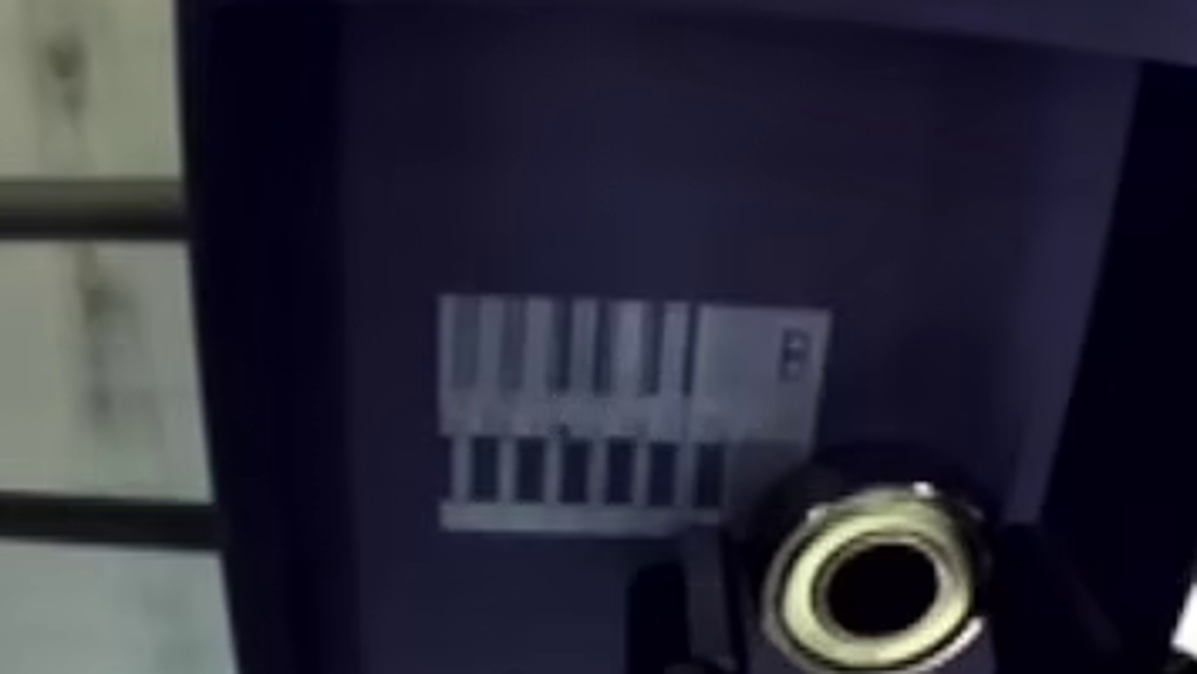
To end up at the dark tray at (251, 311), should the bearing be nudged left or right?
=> Left
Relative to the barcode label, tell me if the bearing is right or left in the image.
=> Right
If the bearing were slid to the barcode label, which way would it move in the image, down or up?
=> Up
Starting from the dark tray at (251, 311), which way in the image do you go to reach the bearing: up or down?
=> Down
